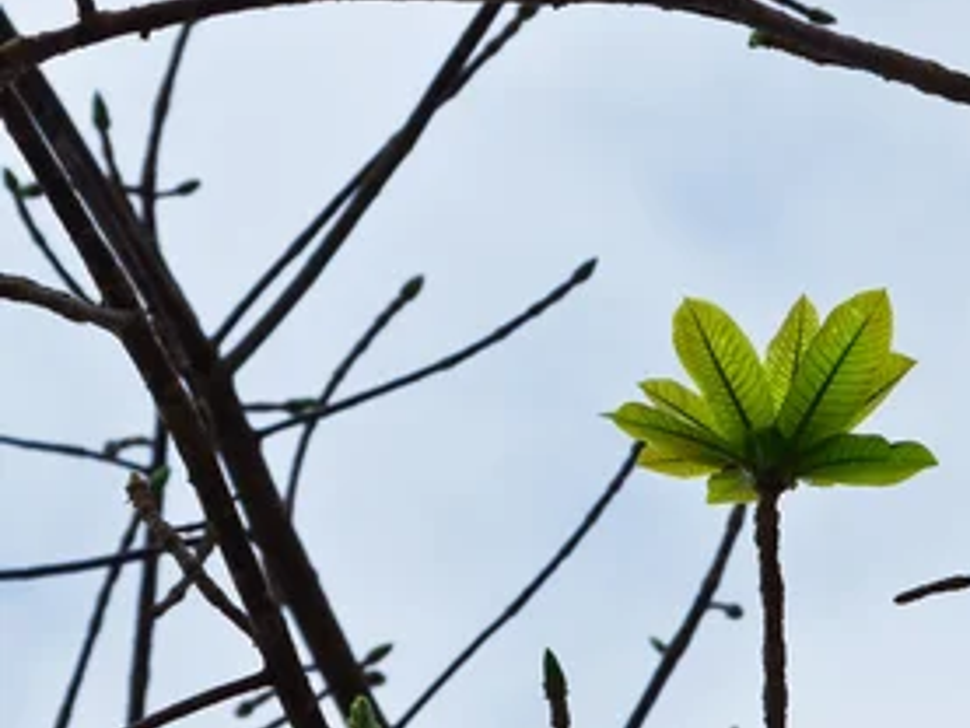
depth of the green sprout located at (775, 404) - 4 ft
camera depth of the young leaf located at (842, 372) - 4 ft
estimated depth of the spot at pixel (677, 432) - 5 ft
depth at the spot at pixel (768, 397) - 4 ft
